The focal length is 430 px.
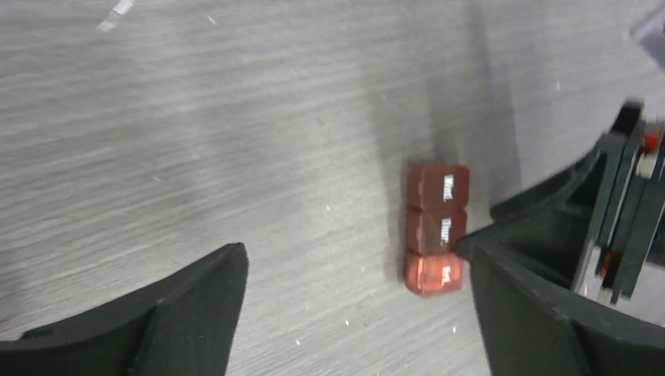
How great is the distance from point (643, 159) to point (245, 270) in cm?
18.6

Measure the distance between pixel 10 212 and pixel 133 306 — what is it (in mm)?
153

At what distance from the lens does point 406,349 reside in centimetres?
30.6

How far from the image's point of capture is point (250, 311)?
0.255 metres

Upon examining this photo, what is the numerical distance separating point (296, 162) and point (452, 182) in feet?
0.334

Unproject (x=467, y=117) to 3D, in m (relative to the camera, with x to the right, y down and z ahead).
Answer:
(0.097, -0.050, 0.305)

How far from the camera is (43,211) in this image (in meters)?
0.209

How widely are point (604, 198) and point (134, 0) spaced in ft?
0.789

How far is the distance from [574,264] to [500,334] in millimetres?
138

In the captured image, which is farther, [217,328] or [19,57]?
[19,57]

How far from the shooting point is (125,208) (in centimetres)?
22.3

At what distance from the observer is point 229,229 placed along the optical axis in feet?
0.803

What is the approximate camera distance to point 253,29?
0.780 ft

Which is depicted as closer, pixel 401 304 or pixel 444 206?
pixel 444 206

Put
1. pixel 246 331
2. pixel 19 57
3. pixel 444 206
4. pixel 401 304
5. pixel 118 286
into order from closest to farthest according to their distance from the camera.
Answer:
pixel 19 57
pixel 118 286
pixel 246 331
pixel 444 206
pixel 401 304

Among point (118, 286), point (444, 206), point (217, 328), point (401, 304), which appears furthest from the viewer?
point (401, 304)

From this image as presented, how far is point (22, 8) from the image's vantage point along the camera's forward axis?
198 mm

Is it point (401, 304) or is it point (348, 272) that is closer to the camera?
point (348, 272)

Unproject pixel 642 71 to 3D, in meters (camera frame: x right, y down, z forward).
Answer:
(0.290, -0.109, 0.383)

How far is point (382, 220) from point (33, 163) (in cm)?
18.9

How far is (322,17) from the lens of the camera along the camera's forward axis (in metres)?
0.253

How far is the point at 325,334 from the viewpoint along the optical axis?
0.277 metres

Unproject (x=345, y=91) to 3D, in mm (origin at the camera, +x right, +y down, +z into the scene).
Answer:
(9, -58, 264)
